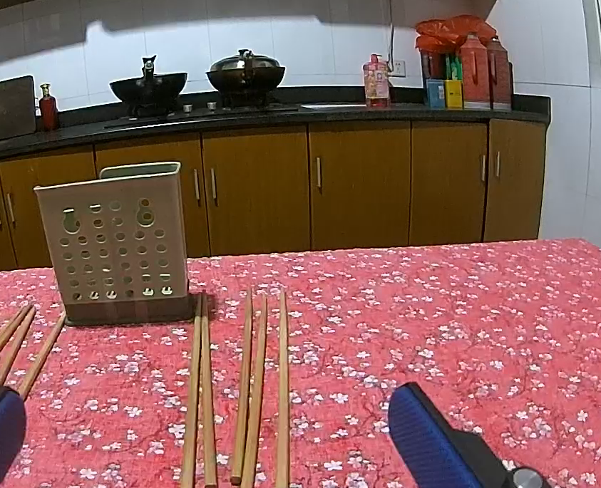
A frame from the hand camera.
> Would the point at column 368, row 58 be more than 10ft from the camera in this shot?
No.
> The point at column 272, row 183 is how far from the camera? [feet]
5.1
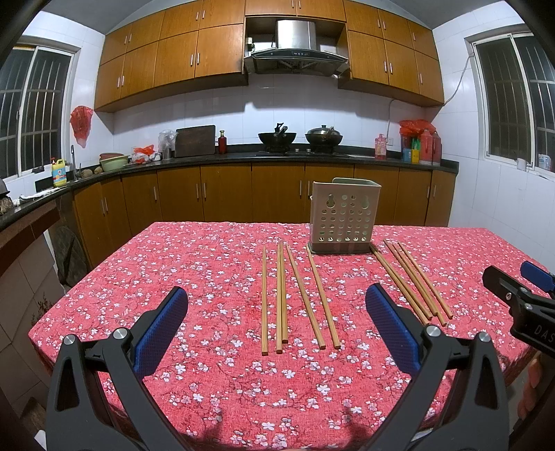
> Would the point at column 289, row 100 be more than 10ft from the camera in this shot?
No.
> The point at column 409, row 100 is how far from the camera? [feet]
5.4
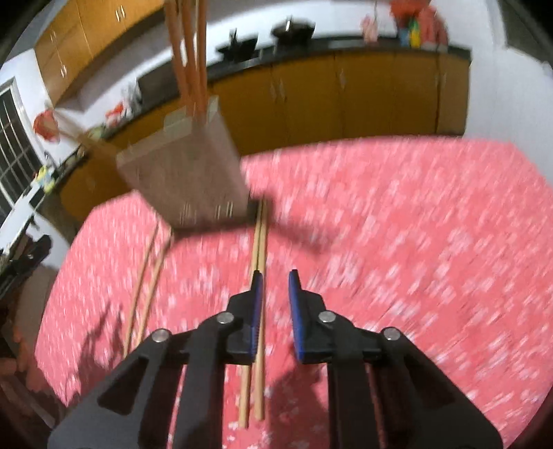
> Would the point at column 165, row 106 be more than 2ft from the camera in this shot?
Yes.
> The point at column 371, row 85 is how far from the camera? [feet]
3.3
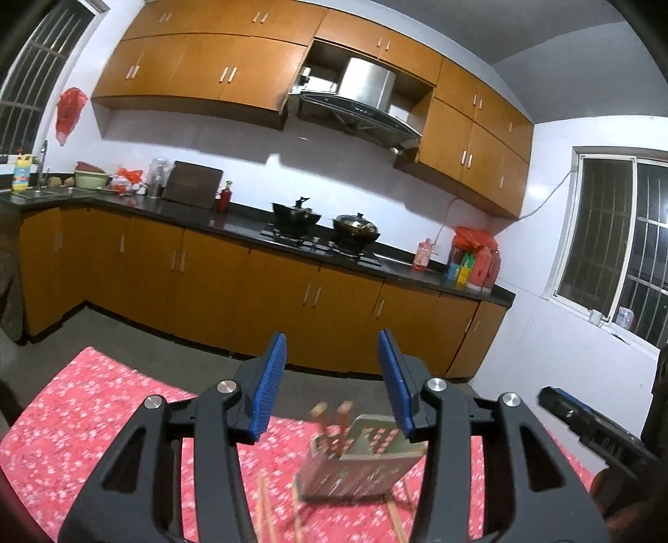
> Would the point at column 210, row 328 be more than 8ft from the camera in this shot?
No.
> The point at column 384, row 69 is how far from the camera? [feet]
4.4
